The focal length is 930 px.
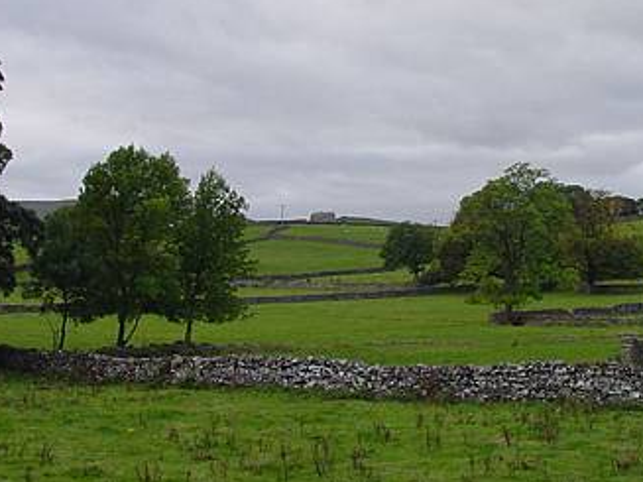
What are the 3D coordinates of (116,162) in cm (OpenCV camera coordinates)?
(-894, -347, 4110)

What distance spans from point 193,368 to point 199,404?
16.7 ft

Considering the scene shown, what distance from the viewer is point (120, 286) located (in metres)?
40.5

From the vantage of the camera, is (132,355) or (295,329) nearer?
(132,355)

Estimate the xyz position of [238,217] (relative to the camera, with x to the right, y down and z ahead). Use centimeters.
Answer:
(-390, -114, 4444)

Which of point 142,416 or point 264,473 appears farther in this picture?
point 142,416

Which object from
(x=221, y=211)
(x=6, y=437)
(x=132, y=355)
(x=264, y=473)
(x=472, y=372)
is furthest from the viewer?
(x=221, y=211)

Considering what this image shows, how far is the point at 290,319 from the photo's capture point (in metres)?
62.2

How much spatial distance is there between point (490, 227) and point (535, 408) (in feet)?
143

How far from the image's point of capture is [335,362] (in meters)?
28.5

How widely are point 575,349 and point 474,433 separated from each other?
2342 cm

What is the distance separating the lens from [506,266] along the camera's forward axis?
64.8 meters

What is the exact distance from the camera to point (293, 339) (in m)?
48.6

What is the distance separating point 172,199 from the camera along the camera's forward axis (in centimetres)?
4242

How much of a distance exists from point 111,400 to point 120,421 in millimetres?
3577

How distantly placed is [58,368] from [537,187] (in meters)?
42.9

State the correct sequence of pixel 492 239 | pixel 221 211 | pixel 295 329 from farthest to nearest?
pixel 492 239
pixel 295 329
pixel 221 211

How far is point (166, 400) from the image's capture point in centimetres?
2524

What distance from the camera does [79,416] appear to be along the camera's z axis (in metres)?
22.4

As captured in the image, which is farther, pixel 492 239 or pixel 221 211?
pixel 492 239

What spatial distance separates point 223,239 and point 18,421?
22.6 m

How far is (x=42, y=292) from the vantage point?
40.1m

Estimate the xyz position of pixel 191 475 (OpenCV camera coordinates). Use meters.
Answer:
(-2.16, 3.91, 16.01)
